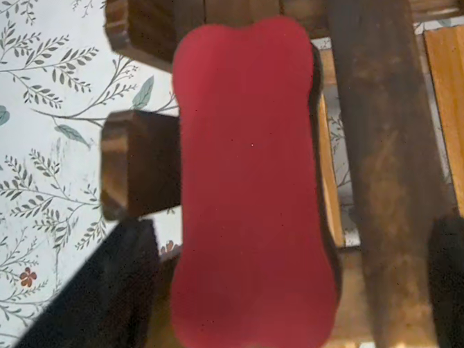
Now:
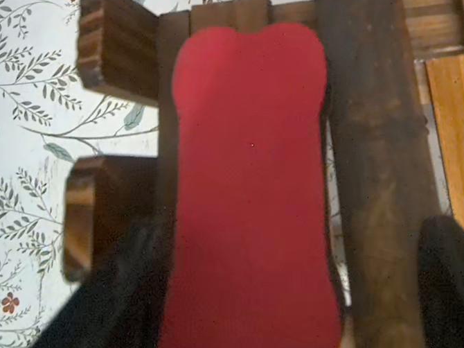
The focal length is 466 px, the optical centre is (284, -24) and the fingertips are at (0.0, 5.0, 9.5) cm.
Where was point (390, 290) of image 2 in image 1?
[395, 225]
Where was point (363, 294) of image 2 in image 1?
[370, 230]
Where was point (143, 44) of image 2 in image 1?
[162, 13]
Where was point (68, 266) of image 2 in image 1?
[107, 206]
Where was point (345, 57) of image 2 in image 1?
[349, 20]
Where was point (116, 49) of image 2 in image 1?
[140, 16]
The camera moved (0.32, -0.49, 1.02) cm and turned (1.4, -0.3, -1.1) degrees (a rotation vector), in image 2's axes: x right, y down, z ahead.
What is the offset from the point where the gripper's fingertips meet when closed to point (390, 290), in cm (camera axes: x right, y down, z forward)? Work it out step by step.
Match in image 1: (395, 225)
Lens distortion: small
Without the rotation = (395, 225) rotated by (-1.4, 0.3, 1.1) degrees = (394, 242)
Shift in y = 242 - 290 = -48 px
Pixels from centre = 242 - (-24) = 266 px
Depth = (focal length * move down - pixels from centre * move ahead) / shift = (466 * (-0.49) - 266 * 1.02) / (-48) = (-228.34 - 271.32) / (-48) = -499.66 / (-48) = 10.4 cm
Right of the camera: about 2.4 cm
Down from the camera: about 6.6 cm
From the fingertips = (right, down, depth) - fingertips = (2.4, 6.6, 10.4) - (0.0, 5.0, 9.5) = (2.4, 1.6, 0.9) cm
Is that point where the fingertips would close? maybe
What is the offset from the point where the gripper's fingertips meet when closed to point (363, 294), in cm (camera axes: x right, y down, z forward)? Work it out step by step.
Match in image 1: (370, 230)
Lens distortion: small
Without the rotation = (370, 230) rotated by (-1.4, 0.3, 1.1) degrees = (369, 247)
Shift in y = 247 - 294 = -47 px
Pixels from centre = 247 - (-24) = 271 px
Depth = (focal length * move down - pixels from centre * move ahead) / shift = (466 * (-0.49) - 271 * 1.02) / (-47) = (-228.34 - 276.42) / (-47) = -504.76 / (-47) = 10.7 cm
Right of the camera: about 1.8 cm
Down from the camera: about 6.8 cm
From the fingertips = (right, down, depth) - fingertips = (1.8, 6.8, 10.7) - (0.0, 5.0, 9.5) = (1.8, 1.8, 1.2) cm
Is that point where the fingertips would close? no
